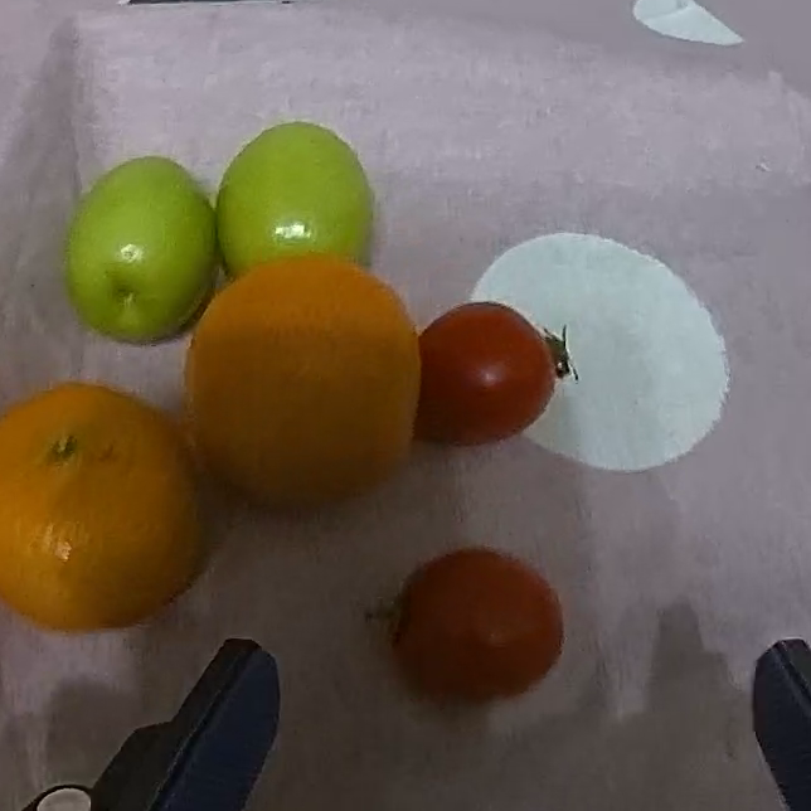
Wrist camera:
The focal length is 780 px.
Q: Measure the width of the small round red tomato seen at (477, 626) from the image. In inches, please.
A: 1.2 in
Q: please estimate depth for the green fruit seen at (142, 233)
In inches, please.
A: 5.5 in
